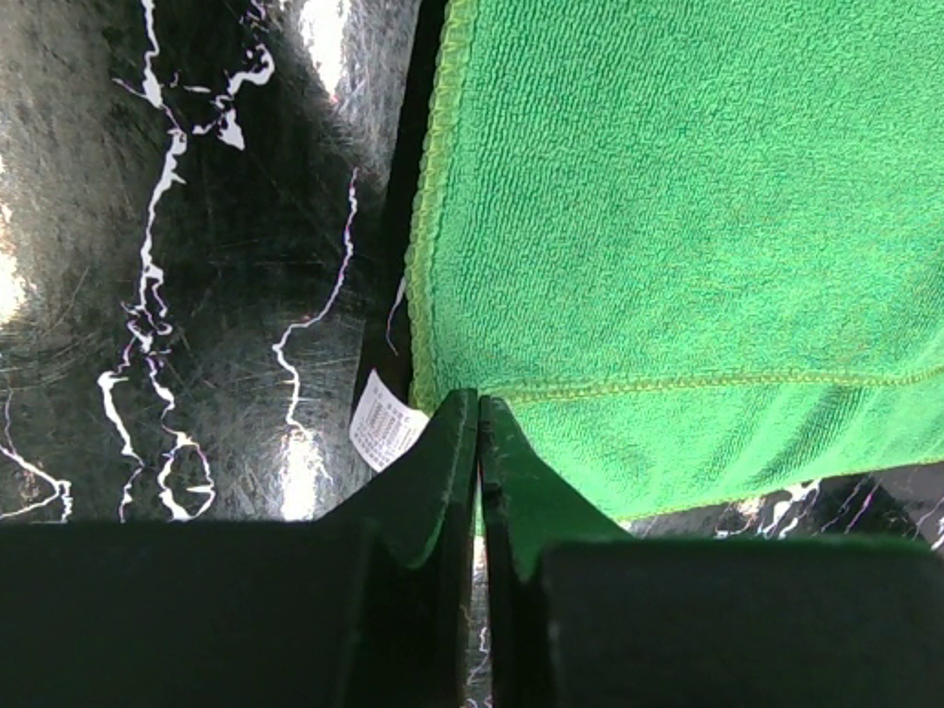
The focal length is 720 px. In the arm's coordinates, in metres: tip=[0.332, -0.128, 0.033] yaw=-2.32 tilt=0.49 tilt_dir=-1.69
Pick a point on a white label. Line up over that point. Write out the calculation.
White label: at (379, 421)
Spot straight below the gripper: (452, 372)
Gap right in the image: about -0.017 m
Gap up in the image: about -0.012 m
Image right, in the arm's axes = (cos(yaw), sin(yaw)) = (cos(-2.32), sin(-2.32)) = (-0.681, -0.732)
Image up, in the arm's axes = (-sin(yaw), cos(yaw)) = (0.732, -0.681)
Move = gap right * image right + gap up * image up = -0.017 * (-0.681, -0.732) + (-0.012) * (0.732, -0.681) = (0.003, 0.021) m
Goal = tip + move = (0.332, -0.128) + (0.003, 0.021) = (0.335, -0.107) m
Length of the move = sqrt(0.003^2 + 0.021^2) = 0.021 m
Lined up to begin with (within 0.02 m)? 0.021 >= 0.02, so no
